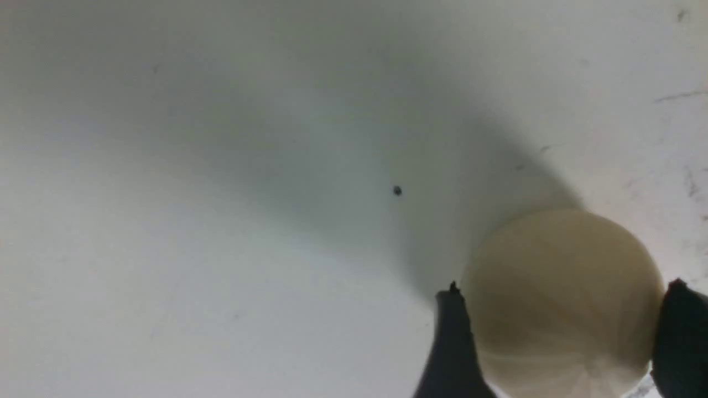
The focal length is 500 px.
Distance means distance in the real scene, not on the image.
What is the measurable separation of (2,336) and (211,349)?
65 millimetres

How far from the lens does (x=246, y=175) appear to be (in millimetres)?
146

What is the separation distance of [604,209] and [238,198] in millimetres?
107

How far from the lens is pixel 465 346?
0.090 metres

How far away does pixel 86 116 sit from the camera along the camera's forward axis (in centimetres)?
14.4

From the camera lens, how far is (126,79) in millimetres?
142

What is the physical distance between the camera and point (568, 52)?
0.140 meters

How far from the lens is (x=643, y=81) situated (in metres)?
0.141

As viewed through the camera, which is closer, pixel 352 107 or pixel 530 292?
pixel 530 292

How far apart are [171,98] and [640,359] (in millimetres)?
138

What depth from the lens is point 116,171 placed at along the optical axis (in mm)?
147

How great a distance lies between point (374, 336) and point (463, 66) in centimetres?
8.4

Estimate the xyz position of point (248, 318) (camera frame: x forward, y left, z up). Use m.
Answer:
(0.154, 0.036, -0.034)

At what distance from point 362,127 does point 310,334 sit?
2.57 inches

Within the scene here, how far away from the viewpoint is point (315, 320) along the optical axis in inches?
6.07

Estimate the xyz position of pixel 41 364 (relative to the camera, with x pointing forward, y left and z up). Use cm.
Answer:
(15.8, 10.1, -4.9)

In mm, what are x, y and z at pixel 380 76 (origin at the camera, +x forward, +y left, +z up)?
(142, -5, 37)

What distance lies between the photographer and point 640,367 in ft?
0.389

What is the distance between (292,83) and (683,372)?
0.116 m

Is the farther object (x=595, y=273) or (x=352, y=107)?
(x=352, y=107)

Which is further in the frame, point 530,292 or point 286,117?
point 286,117
